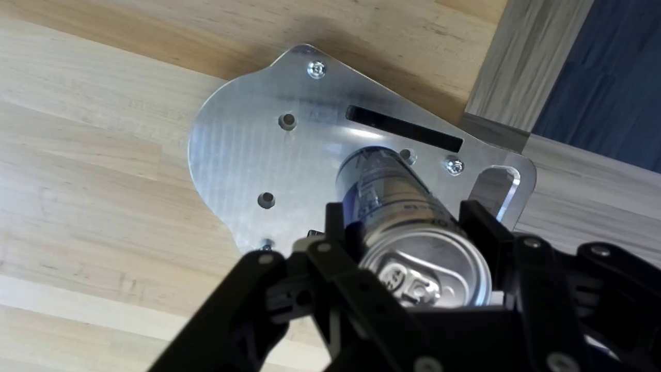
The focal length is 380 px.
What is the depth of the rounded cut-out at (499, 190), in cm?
33.4
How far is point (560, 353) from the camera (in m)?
0.073
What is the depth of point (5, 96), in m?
0.299
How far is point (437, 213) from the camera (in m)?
0.143
